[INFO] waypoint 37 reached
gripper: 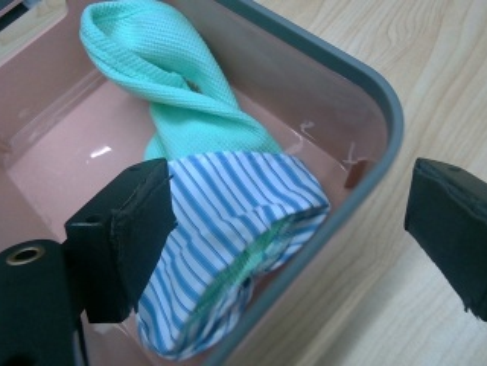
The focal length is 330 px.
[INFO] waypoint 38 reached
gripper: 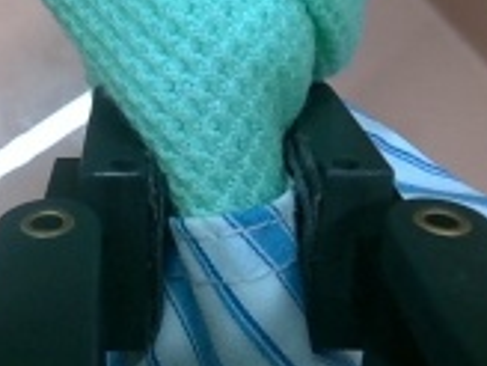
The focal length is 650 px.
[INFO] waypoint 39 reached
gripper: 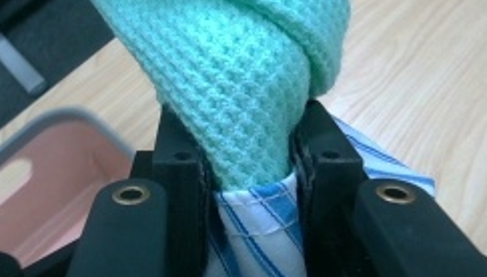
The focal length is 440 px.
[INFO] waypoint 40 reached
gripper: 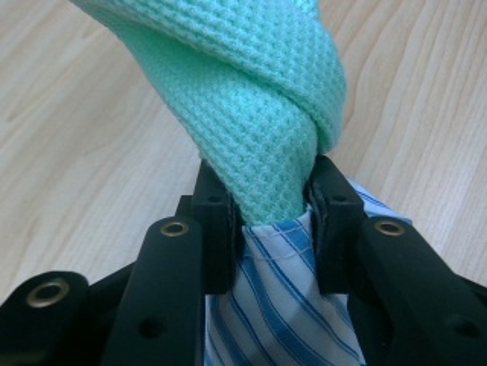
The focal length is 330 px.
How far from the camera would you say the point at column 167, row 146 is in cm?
18.8 centimeters
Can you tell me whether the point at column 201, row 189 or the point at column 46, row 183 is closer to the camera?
the point at column 201, row 189
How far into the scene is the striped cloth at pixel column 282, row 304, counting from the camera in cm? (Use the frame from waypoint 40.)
8.9 centimeters
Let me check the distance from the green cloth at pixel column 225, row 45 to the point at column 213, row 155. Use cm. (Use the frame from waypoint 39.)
2.2 centimeters
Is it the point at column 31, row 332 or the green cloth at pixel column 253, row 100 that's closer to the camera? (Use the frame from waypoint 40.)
the point at column 31, row 332
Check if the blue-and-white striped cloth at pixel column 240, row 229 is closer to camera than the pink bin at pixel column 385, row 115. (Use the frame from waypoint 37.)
no
